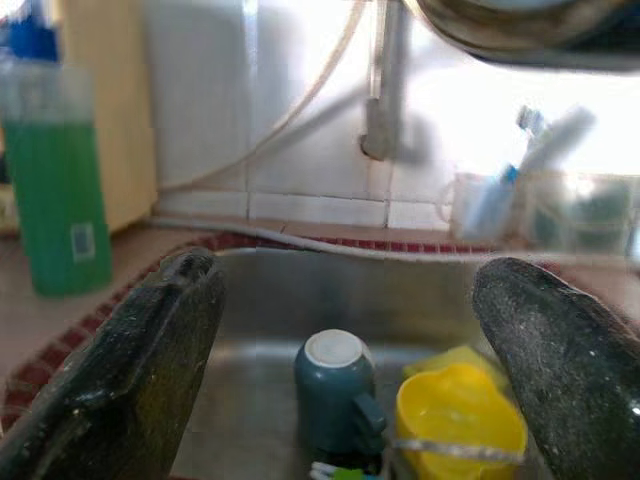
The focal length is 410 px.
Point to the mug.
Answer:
(335, 391)

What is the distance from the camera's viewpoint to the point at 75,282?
313 millimetres

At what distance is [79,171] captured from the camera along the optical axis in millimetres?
299

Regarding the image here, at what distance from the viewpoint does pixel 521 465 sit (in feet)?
0.99

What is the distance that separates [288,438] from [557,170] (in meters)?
0.45

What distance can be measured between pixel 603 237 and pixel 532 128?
13.6 cm

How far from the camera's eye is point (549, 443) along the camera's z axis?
75 millimetres

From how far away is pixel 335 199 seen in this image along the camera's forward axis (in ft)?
1.77

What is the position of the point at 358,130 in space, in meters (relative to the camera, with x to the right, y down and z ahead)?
(0.042, -0.140, 0.512)

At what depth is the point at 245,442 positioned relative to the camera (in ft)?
1.24

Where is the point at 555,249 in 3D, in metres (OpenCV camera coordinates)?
(0.250, 0.010, 0.433)

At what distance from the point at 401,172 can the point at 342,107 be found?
11.3 cm

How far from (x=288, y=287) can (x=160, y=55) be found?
1.091ft

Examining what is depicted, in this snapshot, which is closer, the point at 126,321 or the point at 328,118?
the point at 126,321

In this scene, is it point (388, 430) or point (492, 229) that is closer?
point (388, 430)

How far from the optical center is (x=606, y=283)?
39.5 cm

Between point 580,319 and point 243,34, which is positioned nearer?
point 580,319

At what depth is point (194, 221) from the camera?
490 millimetres
